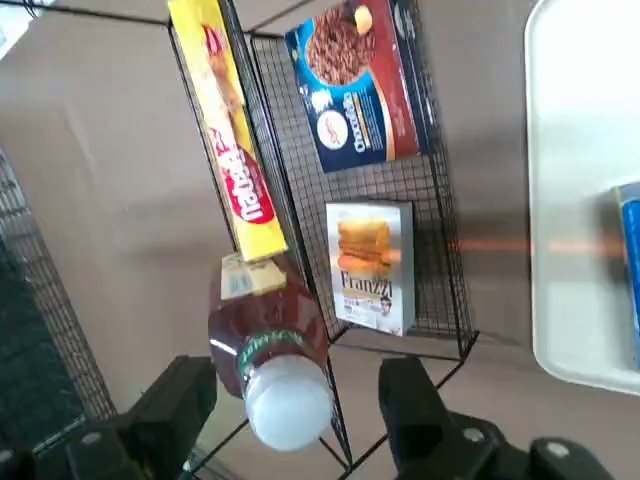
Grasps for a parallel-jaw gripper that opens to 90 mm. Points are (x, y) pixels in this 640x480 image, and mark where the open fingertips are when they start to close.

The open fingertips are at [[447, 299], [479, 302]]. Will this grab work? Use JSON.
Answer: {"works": true}

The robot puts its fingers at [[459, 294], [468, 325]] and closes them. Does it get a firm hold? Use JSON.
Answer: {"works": false, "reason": "too_narrow"}

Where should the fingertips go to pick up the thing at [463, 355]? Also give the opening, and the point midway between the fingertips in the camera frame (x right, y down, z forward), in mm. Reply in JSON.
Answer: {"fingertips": [[448, 311], [481, 308]], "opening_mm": 38, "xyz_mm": [160, 75, 436]}

